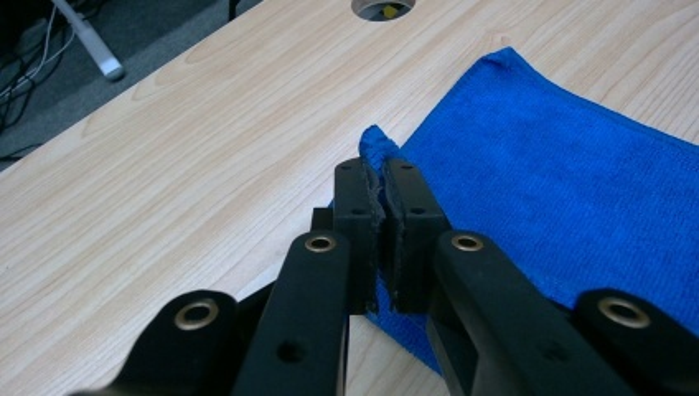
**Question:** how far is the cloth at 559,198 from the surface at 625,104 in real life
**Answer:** 7.9 cm.

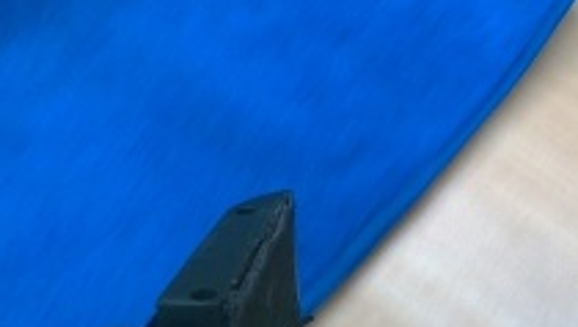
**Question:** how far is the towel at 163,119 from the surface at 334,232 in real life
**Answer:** 6.4 cm.

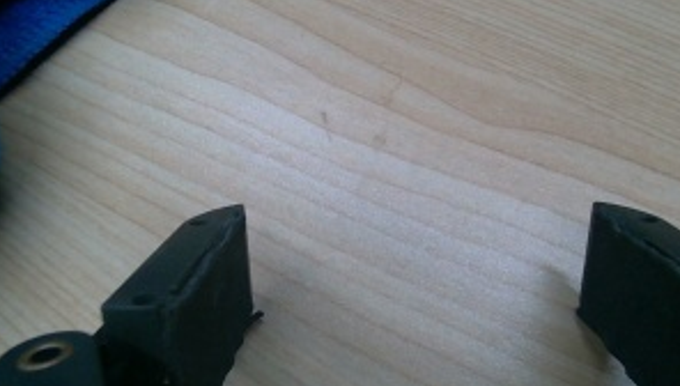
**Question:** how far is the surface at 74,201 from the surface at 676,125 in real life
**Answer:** 15.1 cm.

